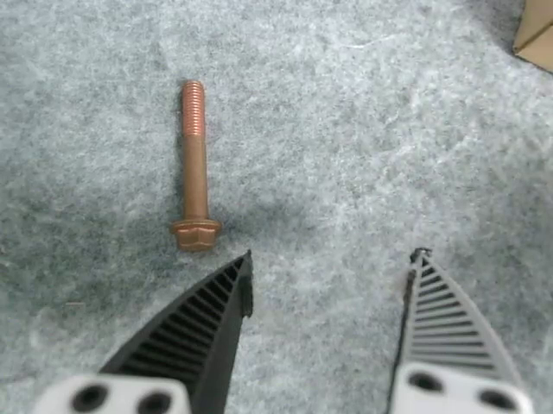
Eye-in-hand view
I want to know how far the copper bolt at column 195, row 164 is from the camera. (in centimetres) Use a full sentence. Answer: From the viewpoint of this photo, the copper bolt at column 195, row 164 is 16.3 centimetres away.
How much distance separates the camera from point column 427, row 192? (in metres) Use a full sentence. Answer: The distance from the camera to point column 427, row 192 is 0.183 metres.
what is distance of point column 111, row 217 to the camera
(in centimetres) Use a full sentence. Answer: The estimated depth of point column 111, row 217 from the camera is 15.9 centimetres.
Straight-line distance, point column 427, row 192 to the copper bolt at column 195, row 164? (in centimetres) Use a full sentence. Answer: The Euclidean distance from point column 427, row 192 to the copper bolt at column 195, row 164 measures 10.7 centimetres.
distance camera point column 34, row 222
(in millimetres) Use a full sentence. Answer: Point column 34, row 222 is at a depth of 154 millimetres.
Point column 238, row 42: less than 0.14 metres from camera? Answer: No.
